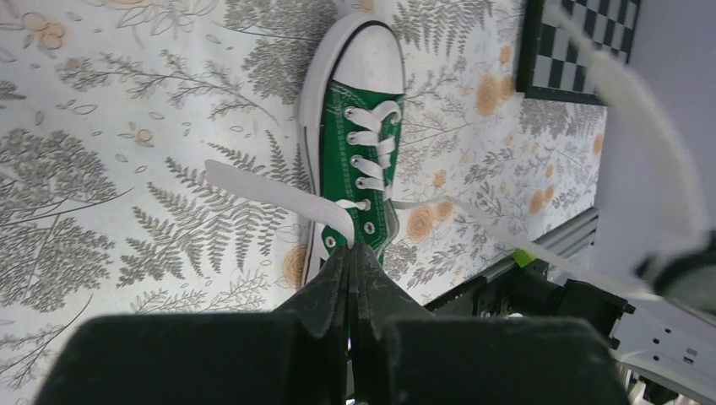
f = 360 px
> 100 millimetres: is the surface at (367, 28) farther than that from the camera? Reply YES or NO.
YES
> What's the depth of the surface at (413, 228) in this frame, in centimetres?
39.8 centimetres
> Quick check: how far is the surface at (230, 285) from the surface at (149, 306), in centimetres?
5.7 centimetres
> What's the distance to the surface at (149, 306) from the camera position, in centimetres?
24.9 centimetres
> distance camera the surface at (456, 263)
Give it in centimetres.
46.4 centimetres
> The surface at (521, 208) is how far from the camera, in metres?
0.537 metres
